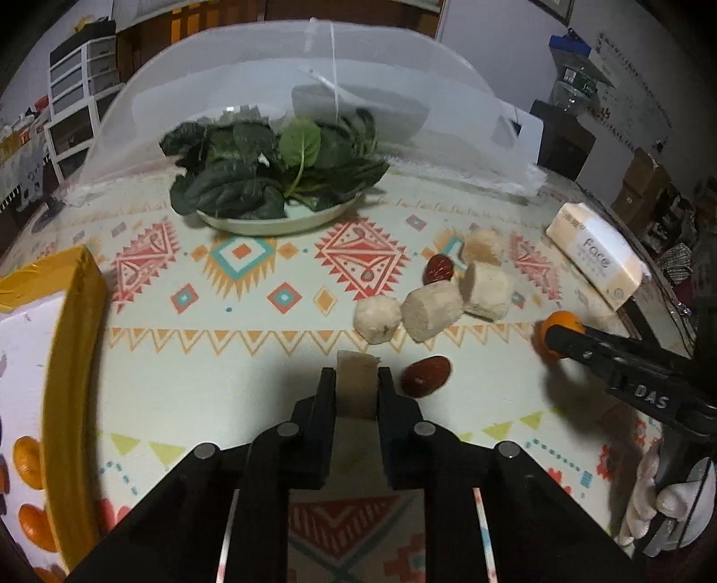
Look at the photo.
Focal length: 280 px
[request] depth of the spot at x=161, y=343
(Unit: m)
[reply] around 0.135 meters
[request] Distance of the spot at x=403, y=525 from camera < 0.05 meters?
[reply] no
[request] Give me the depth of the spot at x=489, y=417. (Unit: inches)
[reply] around 5.4 inches
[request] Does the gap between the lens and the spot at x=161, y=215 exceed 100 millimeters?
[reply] yes
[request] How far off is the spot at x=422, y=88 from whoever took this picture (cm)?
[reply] around 28.1 centimeters
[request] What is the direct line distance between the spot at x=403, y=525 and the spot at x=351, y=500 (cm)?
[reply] around 2.9 centimeters
